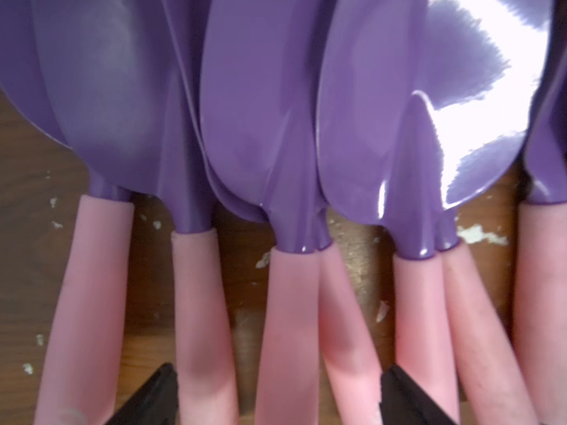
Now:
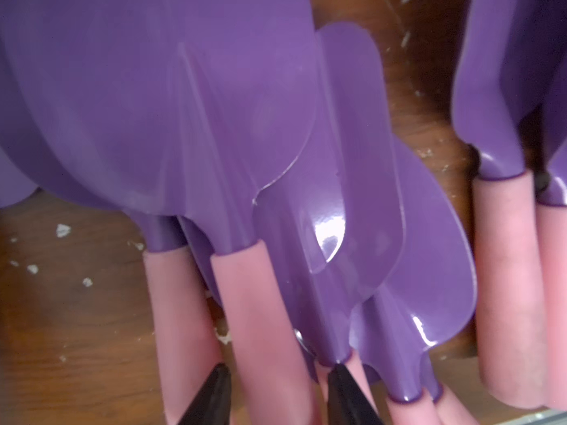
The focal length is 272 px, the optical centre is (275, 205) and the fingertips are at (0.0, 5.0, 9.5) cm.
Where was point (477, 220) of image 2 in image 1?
[524, 239]
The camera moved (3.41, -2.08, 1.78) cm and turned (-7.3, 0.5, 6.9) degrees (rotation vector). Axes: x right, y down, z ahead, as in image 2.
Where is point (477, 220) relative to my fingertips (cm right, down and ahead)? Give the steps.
Match in image 1: (524, 239)
Lens distortion: small
Without the rotation = (524, 239) rotated by (7.3, -0.5, -6.9) degrees = (520, 174)
Disparity in y = 174 − 220 = -46 px
Pixels from centre = 174 − 205 = -31 px
Depth = (focal length × move down − pixels from centre × move ahead) / disparity = (272 × (-2.08) − (-31) × 1.78) / (-46) = (-565.76 − (-55.18)) / (-46) = -510.58 / (-46) = 11.1 cm
Right of the camera = (x − centre x) × depth / focal length = (477 − 275) × 11.1 / 272 = 8.2 cm
Down from the camera = (y − centre y) × depth / focal length = (220 − 205) × 11.1 / 272 = 0.6 cm
From the fingertips = (right, down, depth) − fingertips = (8.2, 0.6, 11.1) − (0.0, 5.0, 9.5) = (8.2, -4.4, 1.6) cm
Would the fingertips close on that exact spot? no
